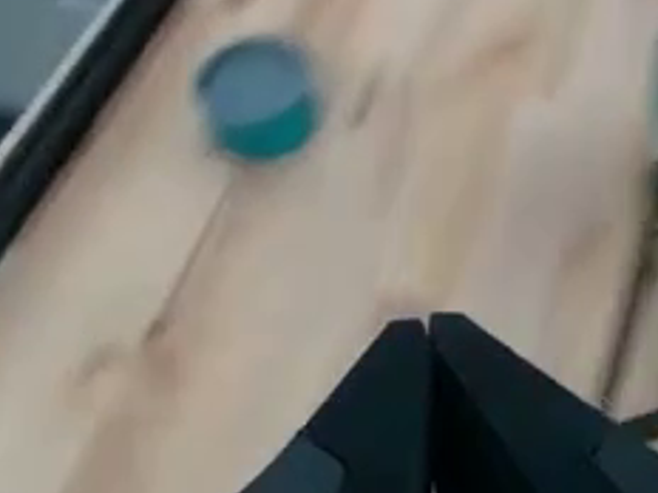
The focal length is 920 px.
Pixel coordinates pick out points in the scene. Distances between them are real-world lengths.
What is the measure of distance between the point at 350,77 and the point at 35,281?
20.8 centimetres

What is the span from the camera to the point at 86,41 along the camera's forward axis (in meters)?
0.555

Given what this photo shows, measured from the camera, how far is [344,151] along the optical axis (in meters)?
0.501

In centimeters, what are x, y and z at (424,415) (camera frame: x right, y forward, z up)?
(0.8, 7.9, -1.4)

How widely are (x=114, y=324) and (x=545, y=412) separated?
1.296 feet

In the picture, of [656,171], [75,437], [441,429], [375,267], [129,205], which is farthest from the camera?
[129,205]

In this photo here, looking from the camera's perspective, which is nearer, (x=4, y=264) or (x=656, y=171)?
(x=656, y=171)

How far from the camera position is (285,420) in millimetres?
416

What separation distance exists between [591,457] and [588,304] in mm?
375

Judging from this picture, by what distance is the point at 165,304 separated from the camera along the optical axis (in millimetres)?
457

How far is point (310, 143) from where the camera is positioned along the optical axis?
507mm

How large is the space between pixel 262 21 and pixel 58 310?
224mm

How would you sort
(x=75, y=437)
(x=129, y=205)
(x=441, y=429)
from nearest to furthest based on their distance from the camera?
(x=441, y=429), (x=75, y=437), (x=129, y=205)

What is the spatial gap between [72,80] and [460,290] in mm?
258

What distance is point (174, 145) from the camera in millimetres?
517

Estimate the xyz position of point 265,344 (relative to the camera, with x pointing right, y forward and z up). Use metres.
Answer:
(-0.030, 0.439, -0.046)

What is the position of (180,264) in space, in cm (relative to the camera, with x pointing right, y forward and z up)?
(-7.6, 47.0, -0.9)

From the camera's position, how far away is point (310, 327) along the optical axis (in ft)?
1.447

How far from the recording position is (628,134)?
19.13 inches

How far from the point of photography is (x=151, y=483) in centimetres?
40.6

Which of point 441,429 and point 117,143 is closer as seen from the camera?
point 441,429

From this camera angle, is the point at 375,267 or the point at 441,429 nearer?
the point at 441,429

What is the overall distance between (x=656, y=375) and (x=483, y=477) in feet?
1.163
